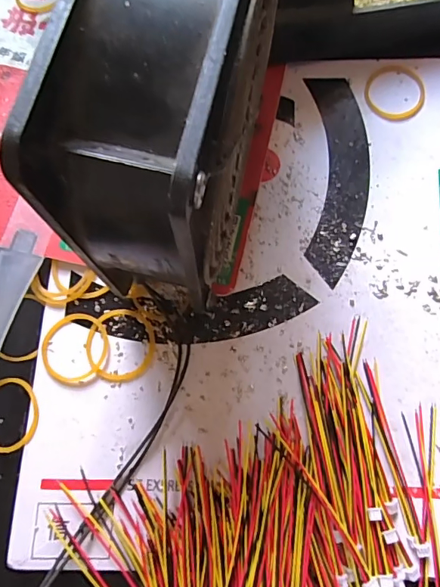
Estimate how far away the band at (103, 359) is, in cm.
19.9
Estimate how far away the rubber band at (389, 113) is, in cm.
23.3
